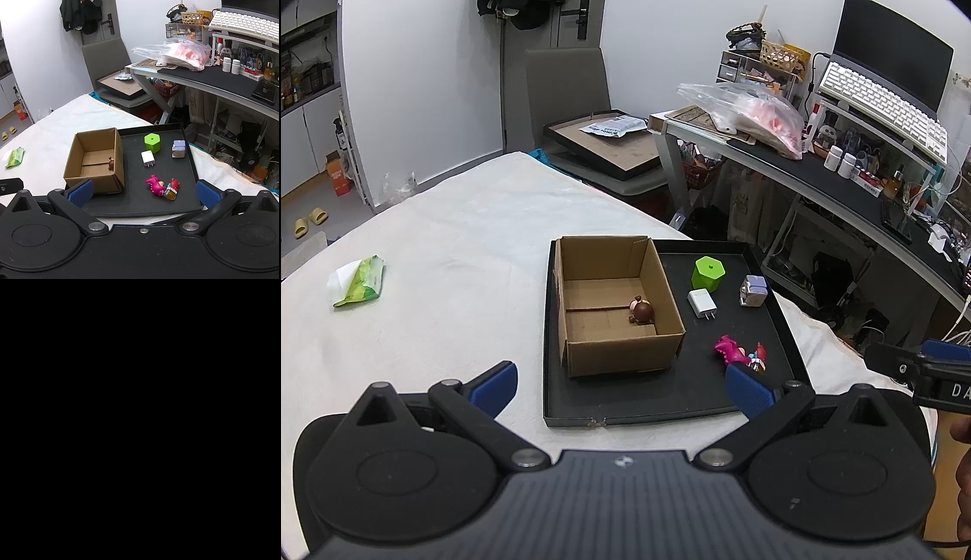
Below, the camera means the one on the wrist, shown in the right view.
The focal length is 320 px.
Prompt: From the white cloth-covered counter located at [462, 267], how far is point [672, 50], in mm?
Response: 947

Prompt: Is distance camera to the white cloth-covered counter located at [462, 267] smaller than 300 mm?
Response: no

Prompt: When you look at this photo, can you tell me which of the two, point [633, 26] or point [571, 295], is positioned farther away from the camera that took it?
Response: point [633, 26]

